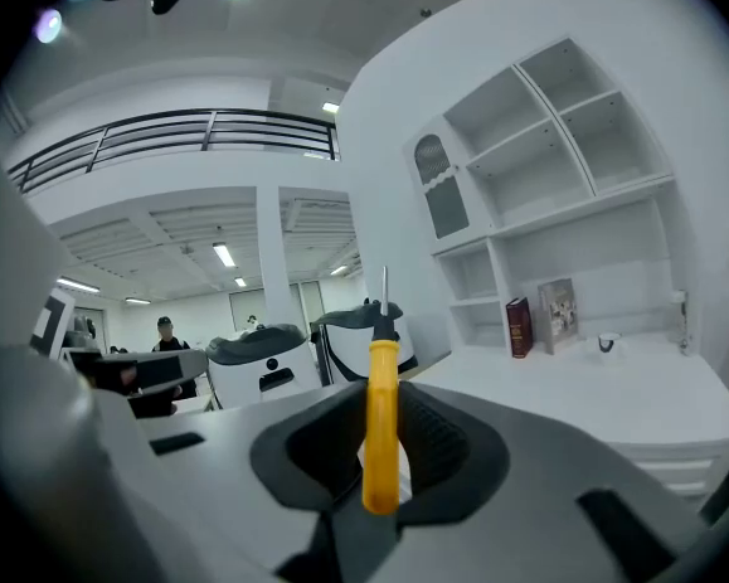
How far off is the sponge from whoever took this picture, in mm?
Not in frame.

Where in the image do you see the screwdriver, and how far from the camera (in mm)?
[380, 445], 93 millimeters

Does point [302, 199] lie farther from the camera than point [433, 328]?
Yep.

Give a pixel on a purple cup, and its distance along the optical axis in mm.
Not visible.

